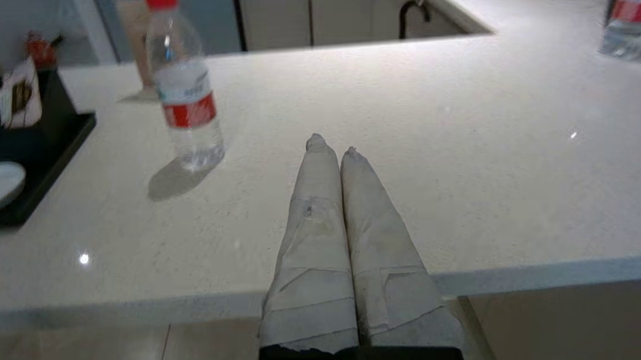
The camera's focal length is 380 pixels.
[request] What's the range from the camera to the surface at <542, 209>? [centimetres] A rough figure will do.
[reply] Its depth is about 42 centimetres.
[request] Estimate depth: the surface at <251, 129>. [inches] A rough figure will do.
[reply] Maybe 22 inches.
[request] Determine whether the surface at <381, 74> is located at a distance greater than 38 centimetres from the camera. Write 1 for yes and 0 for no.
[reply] 1
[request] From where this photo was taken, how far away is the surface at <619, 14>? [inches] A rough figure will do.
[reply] 27 inches or so.
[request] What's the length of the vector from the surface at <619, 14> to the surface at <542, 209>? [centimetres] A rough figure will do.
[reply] About 49 centimetres apart.
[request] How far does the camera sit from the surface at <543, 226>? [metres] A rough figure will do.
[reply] 0.40 metres, roughly.
